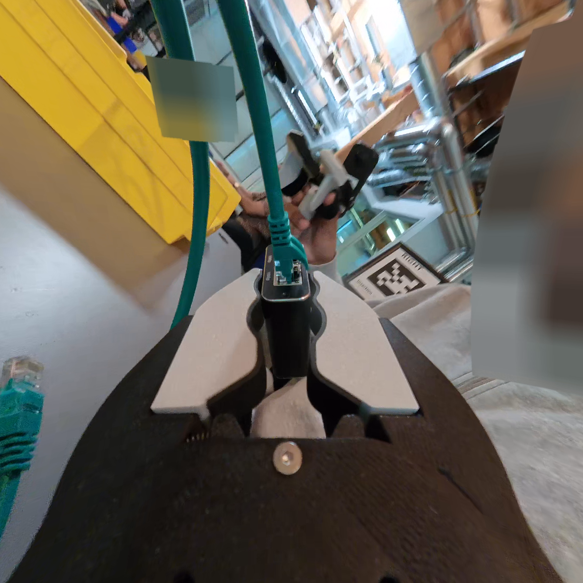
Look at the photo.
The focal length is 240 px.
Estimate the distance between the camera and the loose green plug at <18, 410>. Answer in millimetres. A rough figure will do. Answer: 98 millimeters
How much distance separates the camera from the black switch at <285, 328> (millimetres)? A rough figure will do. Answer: 110 millimeters
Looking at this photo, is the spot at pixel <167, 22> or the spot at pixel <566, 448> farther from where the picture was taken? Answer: the spot at pixel <566, 448>
